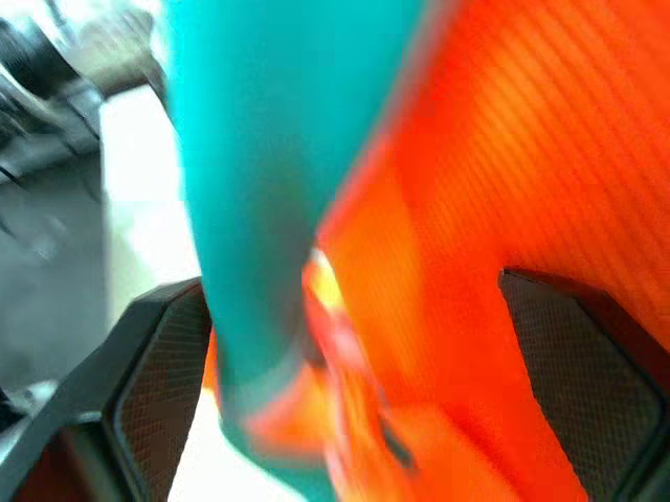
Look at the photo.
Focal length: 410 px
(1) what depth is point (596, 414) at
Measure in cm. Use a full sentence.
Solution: The distance from the camera to point (596, 414) is 6.8 centimeters.
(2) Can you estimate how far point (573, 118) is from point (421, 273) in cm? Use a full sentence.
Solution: From point (421, 273) to point (573, 118) it is 5.5 centimeters.
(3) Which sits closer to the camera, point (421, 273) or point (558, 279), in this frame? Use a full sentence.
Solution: From the camera's viewpoint, the closer of point (421, 273) and point (558, 279) is point (558, 279).
